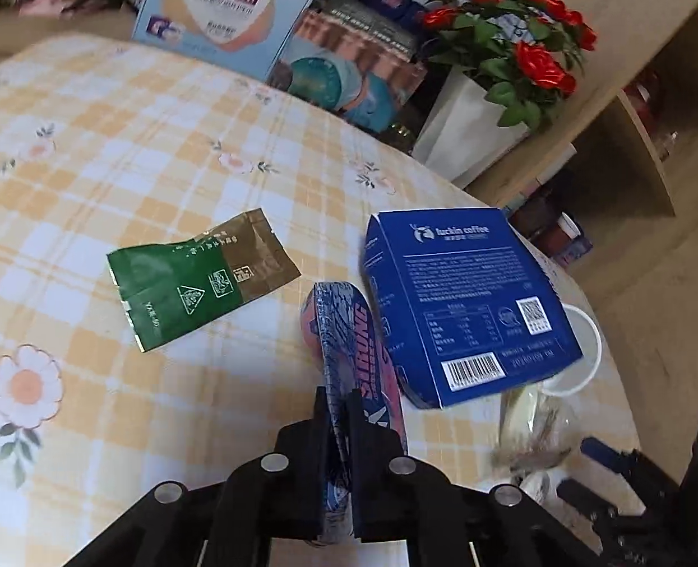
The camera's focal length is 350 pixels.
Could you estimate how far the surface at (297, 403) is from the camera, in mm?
173
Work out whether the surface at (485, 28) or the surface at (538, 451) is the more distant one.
surface at (485, 28)
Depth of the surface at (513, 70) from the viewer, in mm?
390
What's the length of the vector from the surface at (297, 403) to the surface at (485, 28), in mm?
504
